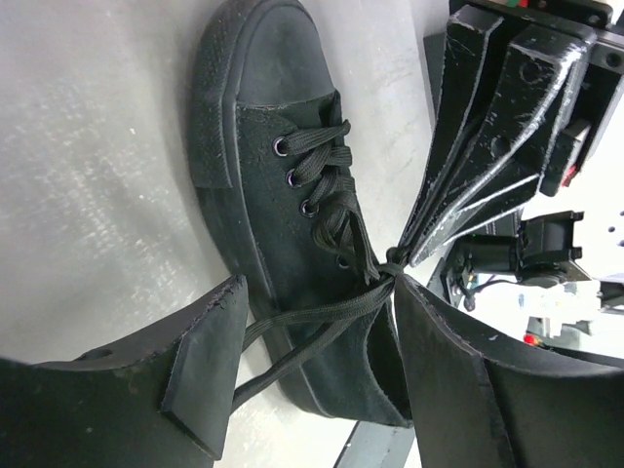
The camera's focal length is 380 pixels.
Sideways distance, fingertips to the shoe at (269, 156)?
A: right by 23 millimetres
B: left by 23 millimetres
B: left by 23 millimetres
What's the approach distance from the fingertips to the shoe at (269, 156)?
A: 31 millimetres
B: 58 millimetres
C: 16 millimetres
B: 58 millimetres
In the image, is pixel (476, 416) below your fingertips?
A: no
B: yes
B: yes
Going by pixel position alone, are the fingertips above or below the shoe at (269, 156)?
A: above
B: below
B: below
